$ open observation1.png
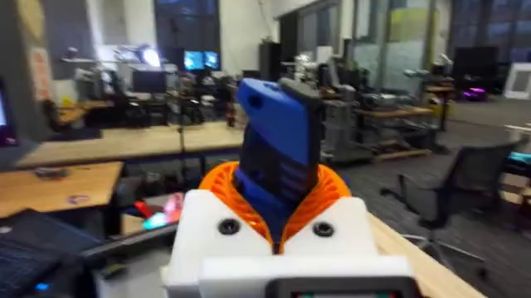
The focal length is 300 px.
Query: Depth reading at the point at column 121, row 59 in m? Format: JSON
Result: {"answer_m": 4.79}
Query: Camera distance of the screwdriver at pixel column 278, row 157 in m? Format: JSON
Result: {"answer_m": 0.17}
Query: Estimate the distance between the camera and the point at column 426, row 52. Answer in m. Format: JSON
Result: {"answer_m": 5.13}
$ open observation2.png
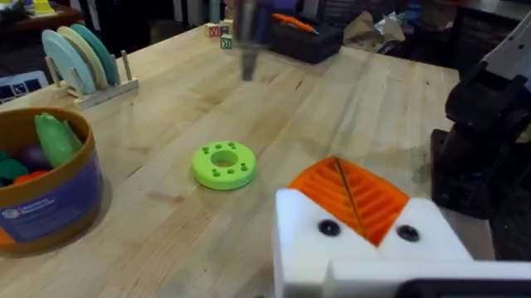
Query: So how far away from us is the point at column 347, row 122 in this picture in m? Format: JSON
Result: {"answer_m": 0.56}
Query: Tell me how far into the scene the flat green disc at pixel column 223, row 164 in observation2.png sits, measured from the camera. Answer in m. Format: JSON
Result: {"answer_m": 0.43}
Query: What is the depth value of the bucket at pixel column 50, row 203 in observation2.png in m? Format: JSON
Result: {"answer_m": 0.27}
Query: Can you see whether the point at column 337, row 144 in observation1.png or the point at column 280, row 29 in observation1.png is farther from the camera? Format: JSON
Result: {"answer": "point at column 280, row 29 in observation1.png"}
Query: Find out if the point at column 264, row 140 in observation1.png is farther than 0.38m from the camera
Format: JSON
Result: {"answer": false}
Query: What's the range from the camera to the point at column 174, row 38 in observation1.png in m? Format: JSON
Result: {"answer_m": 5.55}
